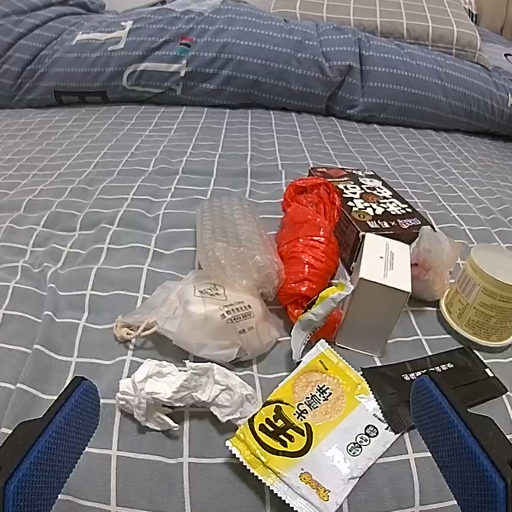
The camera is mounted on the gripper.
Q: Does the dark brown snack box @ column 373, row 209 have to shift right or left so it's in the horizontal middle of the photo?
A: Left.
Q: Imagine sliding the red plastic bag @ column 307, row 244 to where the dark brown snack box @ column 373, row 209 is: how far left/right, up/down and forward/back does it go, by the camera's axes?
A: Right 7.9 cm, then up 4.1 cm, then forward 5.7 cm.
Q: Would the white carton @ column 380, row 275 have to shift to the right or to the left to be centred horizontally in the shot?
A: Left.
